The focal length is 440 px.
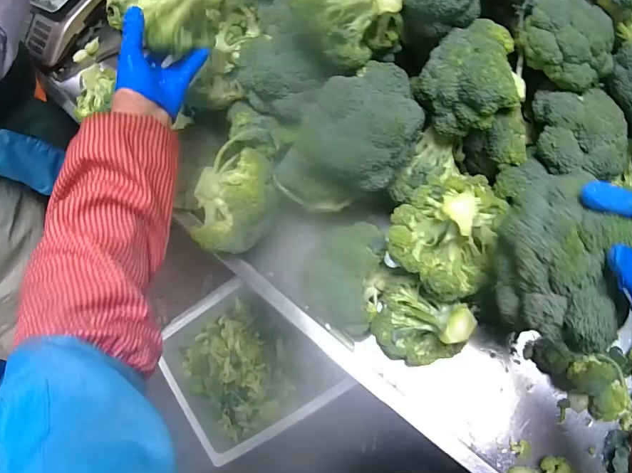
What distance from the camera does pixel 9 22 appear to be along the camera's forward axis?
576 millimetres

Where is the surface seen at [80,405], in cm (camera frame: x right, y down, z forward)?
(-14.2, 9.8, 22.0)

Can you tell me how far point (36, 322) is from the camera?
0.26 metres

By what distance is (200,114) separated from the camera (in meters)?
0.68

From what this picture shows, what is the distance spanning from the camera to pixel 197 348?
1.25m

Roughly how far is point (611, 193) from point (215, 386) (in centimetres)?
111.5

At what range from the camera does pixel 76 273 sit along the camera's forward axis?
0.934 feet

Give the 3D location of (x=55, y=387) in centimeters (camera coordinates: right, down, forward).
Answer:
(-16.2, 9.0, 22.3)

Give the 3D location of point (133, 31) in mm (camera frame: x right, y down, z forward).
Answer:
(-172, -198, 358)

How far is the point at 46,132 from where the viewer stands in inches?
32.33

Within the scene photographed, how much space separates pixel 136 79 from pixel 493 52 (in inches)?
13.75

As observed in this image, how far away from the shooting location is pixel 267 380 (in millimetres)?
1163

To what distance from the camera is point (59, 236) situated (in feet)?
0.97

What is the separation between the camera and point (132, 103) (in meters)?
0.36
